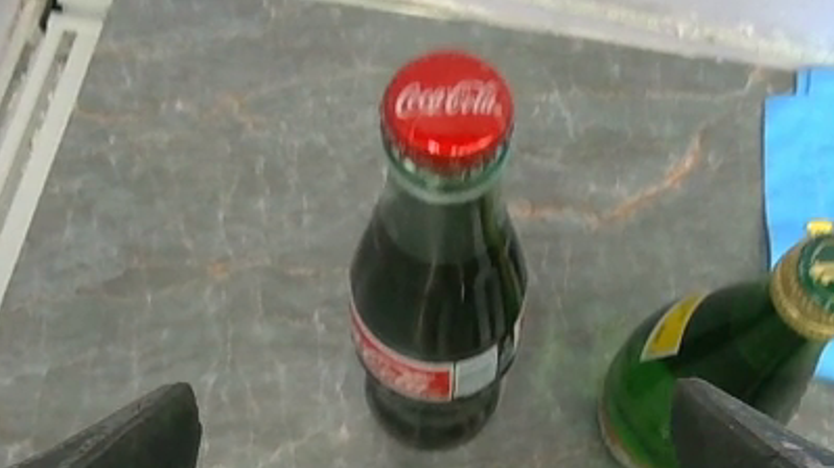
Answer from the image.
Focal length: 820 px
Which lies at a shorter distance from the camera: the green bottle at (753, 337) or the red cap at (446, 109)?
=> The red cap.
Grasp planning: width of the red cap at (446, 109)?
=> 26 millimeters.
